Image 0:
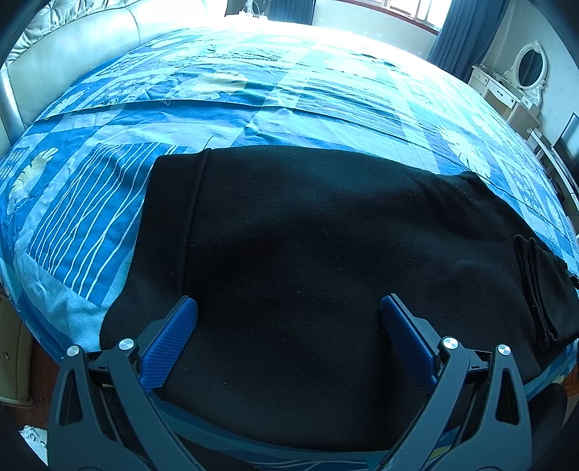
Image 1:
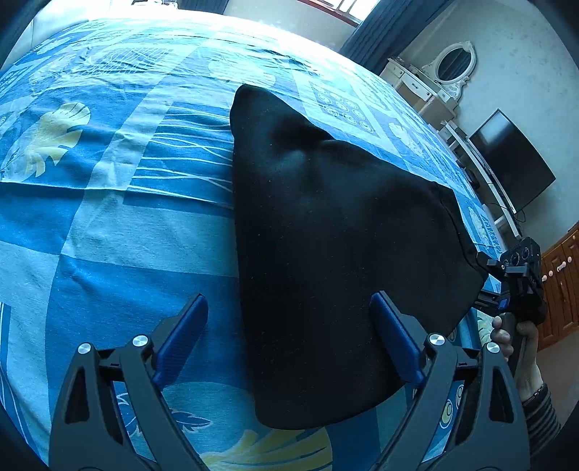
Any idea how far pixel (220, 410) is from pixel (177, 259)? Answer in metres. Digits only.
0.094

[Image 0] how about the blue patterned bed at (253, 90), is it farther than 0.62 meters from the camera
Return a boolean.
False

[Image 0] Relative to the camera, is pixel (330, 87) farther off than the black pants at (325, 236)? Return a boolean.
True

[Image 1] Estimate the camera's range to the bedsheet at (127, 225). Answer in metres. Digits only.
0.120

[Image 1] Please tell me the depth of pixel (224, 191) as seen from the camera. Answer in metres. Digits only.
0.166

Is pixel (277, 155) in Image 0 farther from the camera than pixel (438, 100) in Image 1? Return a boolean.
False

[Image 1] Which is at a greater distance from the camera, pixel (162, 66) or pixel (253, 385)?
pixel (162, 66)

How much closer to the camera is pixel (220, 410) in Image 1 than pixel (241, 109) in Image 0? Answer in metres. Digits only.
0.138

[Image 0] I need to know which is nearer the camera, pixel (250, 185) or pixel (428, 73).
pixel (250, 185)

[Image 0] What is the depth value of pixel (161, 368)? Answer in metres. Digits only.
0.065

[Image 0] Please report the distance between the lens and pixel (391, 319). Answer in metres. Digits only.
0.096

